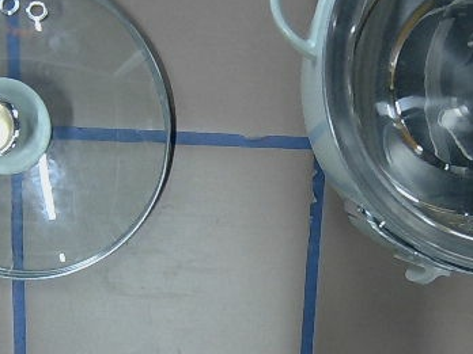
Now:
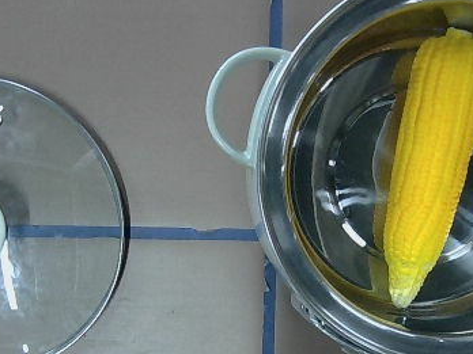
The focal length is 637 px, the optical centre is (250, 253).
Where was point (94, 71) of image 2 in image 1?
out of view
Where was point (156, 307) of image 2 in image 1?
[201, 215]
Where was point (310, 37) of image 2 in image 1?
out of view
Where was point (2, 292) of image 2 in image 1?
[45, 194]
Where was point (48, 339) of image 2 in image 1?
[90, 245]
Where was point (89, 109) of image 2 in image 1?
[136, 5]
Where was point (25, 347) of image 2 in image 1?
[66, 253]
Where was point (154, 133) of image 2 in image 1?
[203, 33]
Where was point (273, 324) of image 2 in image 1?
[319, 237]
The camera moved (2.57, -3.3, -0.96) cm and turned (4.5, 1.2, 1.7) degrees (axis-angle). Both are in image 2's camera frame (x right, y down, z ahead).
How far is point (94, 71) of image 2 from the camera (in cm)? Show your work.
In image 1: out of view, so can't triangulate
Estimated depth ~ 49.6 cm
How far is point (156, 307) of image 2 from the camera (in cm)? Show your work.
In image 1: (201, 215)
Lens distortion: small
Corrected for the turn = (201, 215) rotated by (-4.5, -1.2, -1.7) degrees = (187, 267)
Parallax in y = 267 - 307 = -40 px
Pixels from centre = 267 - 253 = 14 px
Depth = (focal length * move down - pixels from centre * move ahead) / parallax = (637 * (-3.3) - 14 * (-0.96)) / (-40) = (-2102.1 - (-13.44)) / (-40) = -2088.66 / (-40) = 52.2 cm
